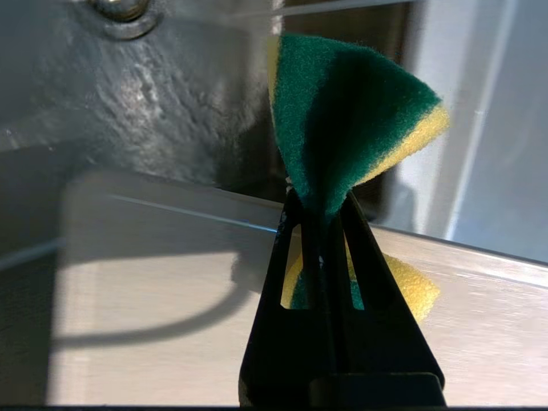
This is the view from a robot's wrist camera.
How far is pixel (351,26) from me, looking through this camera? Answer: About 463mm
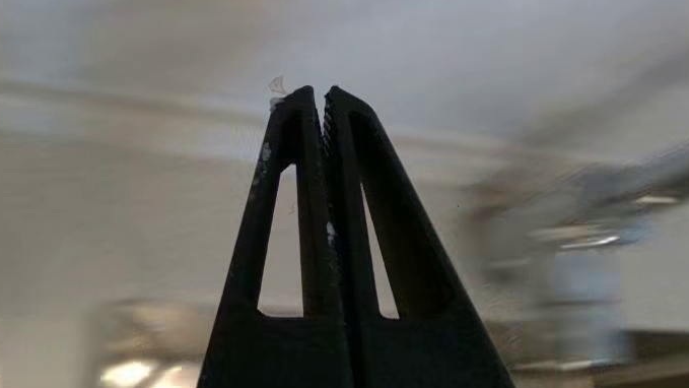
How far is pixel (207,193) from me, looking through this camera? Answer: About 437mm
